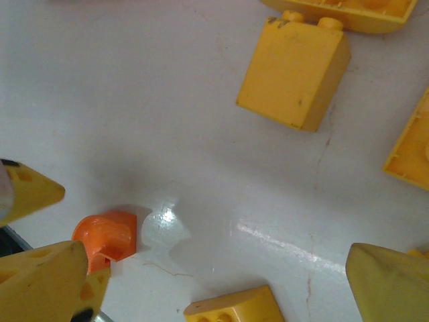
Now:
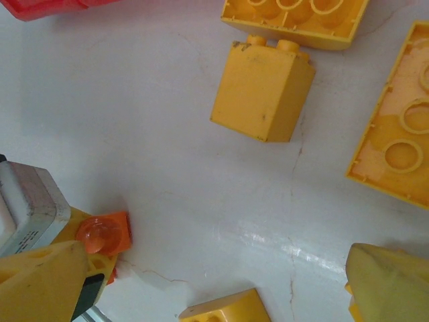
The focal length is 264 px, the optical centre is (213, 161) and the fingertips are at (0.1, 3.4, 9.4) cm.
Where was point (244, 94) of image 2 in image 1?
[278, 76]
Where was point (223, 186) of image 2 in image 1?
[238, 177]
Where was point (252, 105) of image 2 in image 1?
[287, 89]
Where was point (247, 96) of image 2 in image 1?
[281, 79]
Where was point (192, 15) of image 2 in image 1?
out of view
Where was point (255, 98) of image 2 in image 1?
[291, 81]
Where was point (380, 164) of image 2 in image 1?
[422, 159]
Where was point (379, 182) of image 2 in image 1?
[420, 179]
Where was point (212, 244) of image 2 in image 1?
[222, 238]
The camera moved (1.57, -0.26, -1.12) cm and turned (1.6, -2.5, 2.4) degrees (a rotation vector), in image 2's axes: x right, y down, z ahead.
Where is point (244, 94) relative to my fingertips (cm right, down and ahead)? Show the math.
Same point in image 1: (278, 76)
Lens distortion: small
Without the rotation = (278, 76) rotated by (-1.6, 2.5, -2.4) degrees = (286, 80)
Shift in x = 286 - 244 = 42 px
Pixels from centre = 286 - 213 = 73 px
Depth = (focal length * move right - pixels from centre * move ahead) / shift = (264 * 1.57 - 73 * (-1.12)) / 42 = (414.48 - (-81.76)) / 42 = 496.24 / 42 = 11.8 cm
Right of the camera = (x - centre x) * depth / focal length = (244 - 213) * 11.8 / 264 = 1.4 cm
Down from the camera = (y - centre y) * depth / focal length = (94 - 161) * 11.8 / 264 = -3.0 cm
Offset = (right, down, depth) - fingertips = (1.4, -3.0, 11.8) - (0.1, 3.4, 9.4) = (1.3, -6.4, 2.4) cm
Between the fingers? no
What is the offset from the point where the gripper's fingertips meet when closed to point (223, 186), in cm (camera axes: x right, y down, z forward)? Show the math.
Same point in image 1: (238, 177)
Lens distortion: small
Without the rotation = (238, 177) rotated by (-1.6, 2.5, -2.4) degrees = (251, 183)
Shift in x = 251 - 223 = 28 px
Pixels from centre = 251 - 213 = 38 px
Depth = (focal length * move right - pixels from centre * move ahead) / shift = (264 * 1.57 - 38 * (-1.12)) / 28 = (414.48 - (-42.56)) / 28 = 457.04 / 28 = 16.3 cm
Right of the camera = (x - centre x) * depth / focal length = (223 - 213) * 16.3 / 264 = 0.6 cm
Down from the camera = (y - centre y) * depth / focal length = (186 - 161) * 16.3 / 264 = 1.5 cm
Offset = (right, down, depth) - fingertips = (0.6, 1.5, 16.3) - (0.1, 3.4, 9.4) = (0.5, -1.9, 6.9) cm
Between the fingers? no
